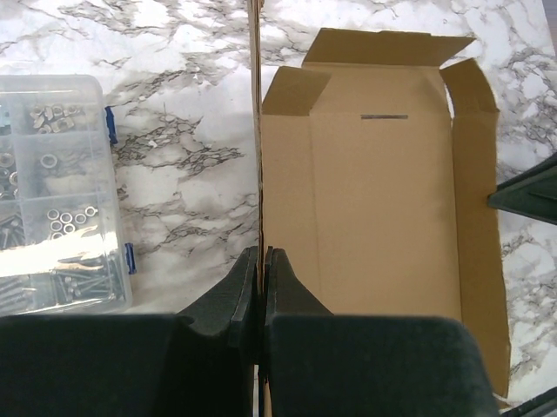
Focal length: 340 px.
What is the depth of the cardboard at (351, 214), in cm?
37.0
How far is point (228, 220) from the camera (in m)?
0.353
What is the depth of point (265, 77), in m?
0.384
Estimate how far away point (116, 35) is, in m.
0.338
